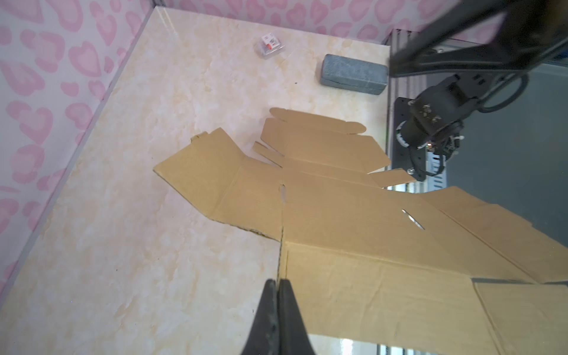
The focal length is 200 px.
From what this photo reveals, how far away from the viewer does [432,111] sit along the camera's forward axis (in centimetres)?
35.5

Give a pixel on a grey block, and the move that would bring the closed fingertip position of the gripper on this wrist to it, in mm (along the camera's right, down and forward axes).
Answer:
(353, 75), offset (191, -283, 395)

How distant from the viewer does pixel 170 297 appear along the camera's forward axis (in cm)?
38.3

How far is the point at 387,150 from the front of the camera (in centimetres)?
47.1

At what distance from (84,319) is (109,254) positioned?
0.359 ft

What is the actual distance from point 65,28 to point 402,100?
777mm

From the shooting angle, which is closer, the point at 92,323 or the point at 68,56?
the point at 92,323

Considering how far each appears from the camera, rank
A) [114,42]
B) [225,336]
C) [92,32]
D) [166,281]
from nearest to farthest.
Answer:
[225,336] < [166,281] < [92,32] < [114,42]

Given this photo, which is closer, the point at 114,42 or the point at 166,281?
the point at 166,281

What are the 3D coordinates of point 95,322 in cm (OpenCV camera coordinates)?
(-33.8, 25.3, 37.1)

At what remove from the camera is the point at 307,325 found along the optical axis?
0.13 meters

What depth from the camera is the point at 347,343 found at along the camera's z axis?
361 mm

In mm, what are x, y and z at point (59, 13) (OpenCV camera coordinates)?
(-446, -315, 409)

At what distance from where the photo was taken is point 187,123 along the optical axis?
489mm

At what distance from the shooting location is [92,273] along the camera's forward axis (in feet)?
1.29

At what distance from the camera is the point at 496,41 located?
0.386 feet

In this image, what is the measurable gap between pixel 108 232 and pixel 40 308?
0.16 metres

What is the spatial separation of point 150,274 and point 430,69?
19.78 inches
